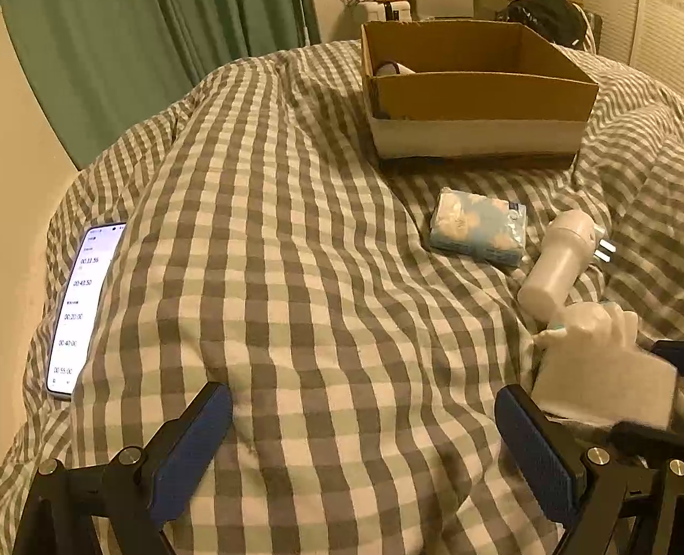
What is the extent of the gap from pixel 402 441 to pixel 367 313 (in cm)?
6.6

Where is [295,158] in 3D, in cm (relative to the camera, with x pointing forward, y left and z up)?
(24.5, 3.7, 9.3)

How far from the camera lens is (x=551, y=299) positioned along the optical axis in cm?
18.0

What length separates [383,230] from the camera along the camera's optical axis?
0.24 metres

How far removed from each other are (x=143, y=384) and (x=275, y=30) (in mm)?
2474

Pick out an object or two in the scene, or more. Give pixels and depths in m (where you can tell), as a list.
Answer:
- lit phone (83, 301): 0.209 m
- block (603, 382)

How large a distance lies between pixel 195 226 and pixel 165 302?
50mm

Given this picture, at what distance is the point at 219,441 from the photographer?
0.310 feet

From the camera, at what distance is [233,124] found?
0.801ft

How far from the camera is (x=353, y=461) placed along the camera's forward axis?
4.03 inches

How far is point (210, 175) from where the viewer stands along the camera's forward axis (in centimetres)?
18.9

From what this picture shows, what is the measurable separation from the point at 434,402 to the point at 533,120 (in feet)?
0.85

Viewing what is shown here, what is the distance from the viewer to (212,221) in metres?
0.17

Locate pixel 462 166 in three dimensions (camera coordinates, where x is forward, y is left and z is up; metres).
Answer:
(0.291, -0.114, 0.108)

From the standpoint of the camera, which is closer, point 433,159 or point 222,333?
point 222,333

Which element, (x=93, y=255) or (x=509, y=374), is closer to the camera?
(x=509, y=374)

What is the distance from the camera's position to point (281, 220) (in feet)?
0.63

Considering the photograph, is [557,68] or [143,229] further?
[557,68]
